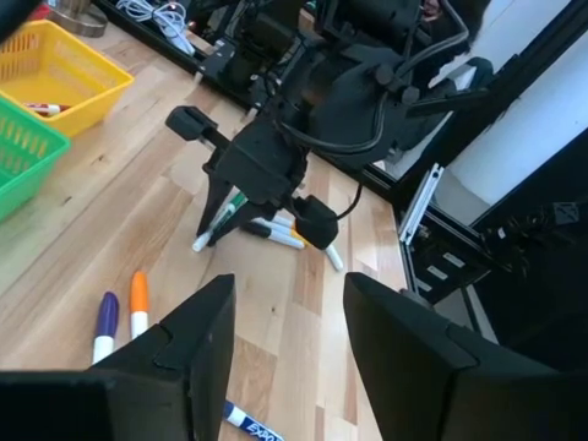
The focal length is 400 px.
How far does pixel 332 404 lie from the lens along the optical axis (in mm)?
351

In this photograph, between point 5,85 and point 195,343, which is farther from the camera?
point 5,85

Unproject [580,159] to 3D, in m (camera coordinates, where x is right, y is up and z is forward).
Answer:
(1.807, 0.385, 2.677)

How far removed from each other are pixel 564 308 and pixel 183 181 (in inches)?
95.87

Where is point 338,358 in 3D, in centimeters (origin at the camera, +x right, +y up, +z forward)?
(4.3, -13.6, 39.6)

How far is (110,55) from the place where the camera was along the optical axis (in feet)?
1.804

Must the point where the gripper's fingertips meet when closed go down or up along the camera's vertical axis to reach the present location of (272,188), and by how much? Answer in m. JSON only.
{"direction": "up", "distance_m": 0.045}

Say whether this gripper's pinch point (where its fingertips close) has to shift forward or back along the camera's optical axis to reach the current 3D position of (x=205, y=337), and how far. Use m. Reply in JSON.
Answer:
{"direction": "back", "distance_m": 0.042}

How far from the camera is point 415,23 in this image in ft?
1.001

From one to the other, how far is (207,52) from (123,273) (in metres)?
0.556

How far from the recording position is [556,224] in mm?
734

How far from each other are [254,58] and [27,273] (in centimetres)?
50.0

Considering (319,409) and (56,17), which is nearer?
(319,409)

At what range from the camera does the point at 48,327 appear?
250mm

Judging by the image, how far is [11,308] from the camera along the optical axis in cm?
24.4

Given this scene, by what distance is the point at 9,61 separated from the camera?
372mm

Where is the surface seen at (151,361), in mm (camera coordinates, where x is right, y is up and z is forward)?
(-22, -22, 58)

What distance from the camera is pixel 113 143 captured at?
41.9 centimetres

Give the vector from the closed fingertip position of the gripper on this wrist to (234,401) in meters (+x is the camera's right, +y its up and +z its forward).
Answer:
(-0.045, -0.117, 0.187)

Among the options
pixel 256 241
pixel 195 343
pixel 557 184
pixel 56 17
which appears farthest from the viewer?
pixel 557 184

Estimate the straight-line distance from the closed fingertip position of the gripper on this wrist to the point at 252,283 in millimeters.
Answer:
294

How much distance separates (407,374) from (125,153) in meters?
0.414

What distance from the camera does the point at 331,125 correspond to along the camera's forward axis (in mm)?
265

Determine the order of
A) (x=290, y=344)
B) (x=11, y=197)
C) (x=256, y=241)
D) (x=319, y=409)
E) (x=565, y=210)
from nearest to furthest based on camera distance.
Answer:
1. (x=11, y=197)
2. (x=319, y=409)
3. (x=290, y=344)
4. (x=256, y=241)
5. (x=565, y=210)

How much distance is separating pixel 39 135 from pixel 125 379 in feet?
1.073

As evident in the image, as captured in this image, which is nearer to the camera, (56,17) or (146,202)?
(146,202)

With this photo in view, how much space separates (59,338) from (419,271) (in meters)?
0.709
